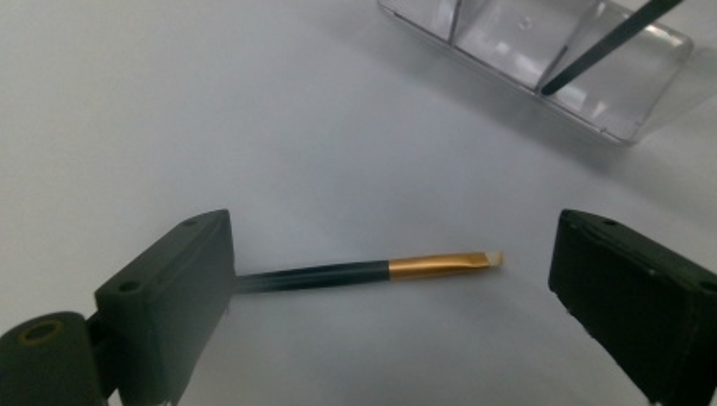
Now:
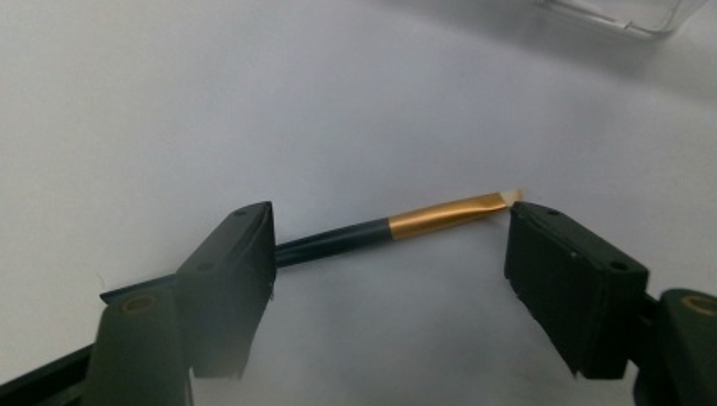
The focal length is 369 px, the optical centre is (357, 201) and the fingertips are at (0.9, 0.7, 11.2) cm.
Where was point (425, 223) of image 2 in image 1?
[416, 271]
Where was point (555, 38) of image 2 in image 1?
[545, 129]
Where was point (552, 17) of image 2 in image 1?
[544, 112]
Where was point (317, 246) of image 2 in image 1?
[297, 278]
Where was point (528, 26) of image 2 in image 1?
[524, 115]
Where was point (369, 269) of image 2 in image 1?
[357, 305]
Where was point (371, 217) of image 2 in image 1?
[358, 260]
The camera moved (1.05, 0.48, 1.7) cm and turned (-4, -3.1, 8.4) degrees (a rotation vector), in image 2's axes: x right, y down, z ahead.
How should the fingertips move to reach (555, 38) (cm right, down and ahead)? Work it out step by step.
Match in image 1: (545, 129)
Lens distortion: small
Without the rotation = (545, 129) rotated by (4, 3.1, -8.4) degrees = (560, 70)
Parallax in y = 70 - 38 = 32 px
Pixels from centre = 70 - 201 = -131 px
Depth = (focal length × move down - pixels from centre × move ahead) / parallax = (369 × 0.48 - (-131) × 1.7) / 32 = (177.12 - (-222.7)) / 32 = 399.82 / 32 = 12.5 cm
Right of the camera = (x - centre x) × depth / focal length = (555 - 357) × 12.5 / 369 = 6.7 cm
Down from the camera = (y - centre y) × depth / focal length = (38 - 201) × 12.5 / 369 = -5.5 cm
Offset = (right, down, depth) - fingertips = (6.7, -5.5, 12.5) - (0.9, 0.7, 11.2) = (5.8, -6.2, 1.3) cm
Would closing now pinch that exact spot? no
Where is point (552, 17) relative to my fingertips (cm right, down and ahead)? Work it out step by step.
Match in image 1: (544, 112)
Lens distortion: small
Without the rotation = (544, 112) rotated by (4, 3.1, -8.4) degrees = (556, 52)
Parallax in y = 52 - 17 = 35 px
Pixels from centre = 52 - 201 = -149 px
Depth = (focal length × move down - pixels from centre × move ahead) / parallax = (369 × 0.48 - (-149) × 1.7) / 35 = (177.12 - (-253.3)) / 35 = 430.42 / 35 = 12.3 cm
Right of the camera = (x - centre x) × depth / focal length = (552 - 357) × 12.3 / 369 = 6.5 cm
Down from the camera = (y - centre y) × depth / focal length = (17 - 201) × 12.3 / 369 = -6.1 cm
Offset = (right, down, depth) - fingertips = (6.5, -6.1, 12.3) - (0.9, 0.7, 11.2) = (5.6, -6.8, 1.1) cm
Would closing now pinch that exact spot? no
